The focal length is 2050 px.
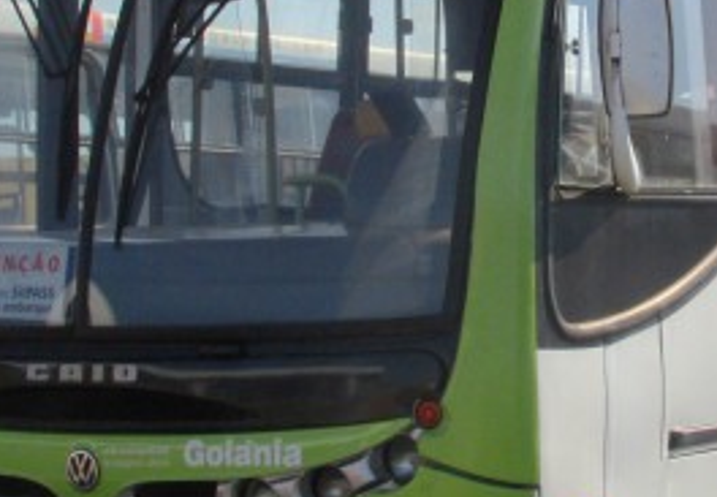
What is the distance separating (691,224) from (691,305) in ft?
0.78

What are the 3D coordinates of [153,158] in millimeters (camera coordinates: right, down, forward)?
(-545, -239, 5557)

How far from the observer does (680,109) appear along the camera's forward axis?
19.5 feet

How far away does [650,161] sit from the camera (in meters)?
5.72

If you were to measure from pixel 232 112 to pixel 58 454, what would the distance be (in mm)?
1017

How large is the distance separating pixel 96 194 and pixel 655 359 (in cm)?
158

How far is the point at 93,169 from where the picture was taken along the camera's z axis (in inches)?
222

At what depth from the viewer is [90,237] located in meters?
5.60

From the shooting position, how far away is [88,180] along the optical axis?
18.5ft

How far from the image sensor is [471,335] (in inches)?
199

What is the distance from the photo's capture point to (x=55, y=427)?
217 inches

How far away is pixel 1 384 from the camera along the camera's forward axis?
564cm

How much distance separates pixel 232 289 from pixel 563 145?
931 mm

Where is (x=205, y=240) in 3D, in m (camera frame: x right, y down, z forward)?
(-0.40, -0.02, 5.45)

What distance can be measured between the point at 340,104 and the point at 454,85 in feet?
1.17

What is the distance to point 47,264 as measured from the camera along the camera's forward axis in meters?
5.65

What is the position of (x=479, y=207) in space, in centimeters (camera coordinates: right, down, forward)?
(30, -10, 512)

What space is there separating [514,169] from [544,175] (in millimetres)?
96
